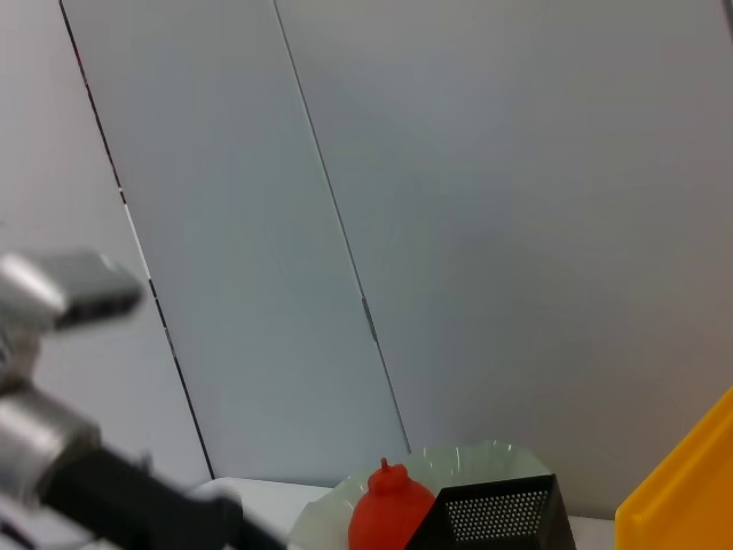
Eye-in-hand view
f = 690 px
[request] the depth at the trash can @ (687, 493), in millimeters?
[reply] approx. 341mm
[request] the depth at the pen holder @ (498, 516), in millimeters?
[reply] approx. 409mm
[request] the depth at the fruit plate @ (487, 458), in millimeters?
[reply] approx. 632mm
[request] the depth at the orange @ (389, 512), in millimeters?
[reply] approx. 556mm
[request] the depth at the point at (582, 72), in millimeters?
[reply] approx. 503mm
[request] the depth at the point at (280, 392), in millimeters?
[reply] approx. 859mm
